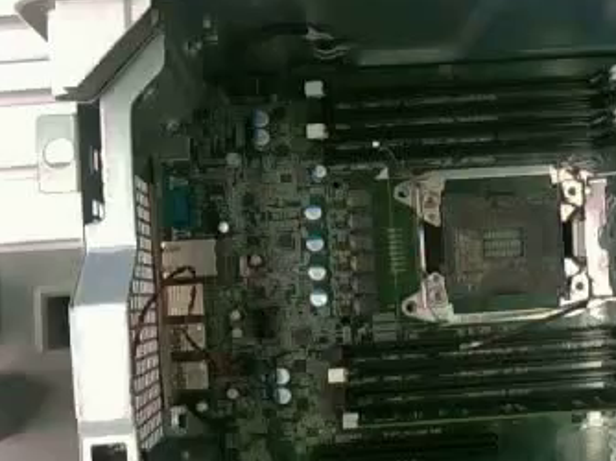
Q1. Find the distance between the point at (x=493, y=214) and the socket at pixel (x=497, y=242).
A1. about 14 mm

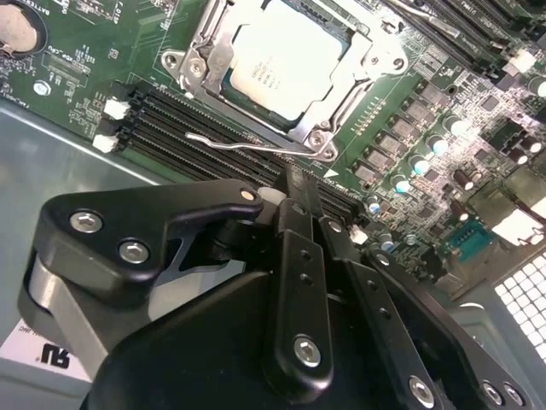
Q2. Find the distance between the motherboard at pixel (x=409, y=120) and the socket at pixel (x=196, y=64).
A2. about 112 mm

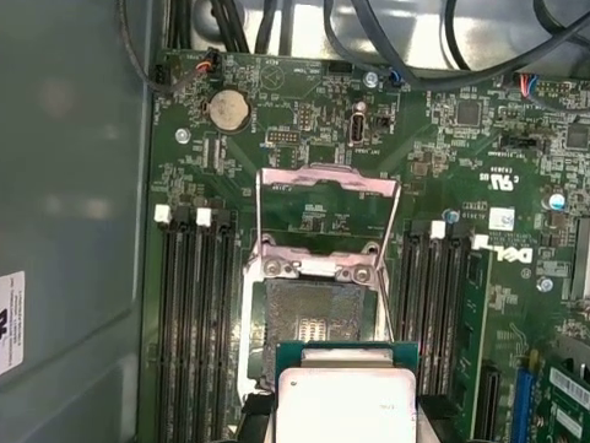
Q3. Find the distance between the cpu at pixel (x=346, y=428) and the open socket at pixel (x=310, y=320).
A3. about 114 mm

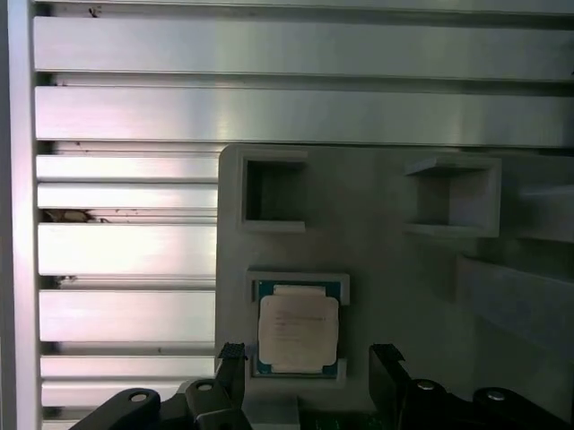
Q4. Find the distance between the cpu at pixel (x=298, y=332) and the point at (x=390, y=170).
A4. about 105 mm

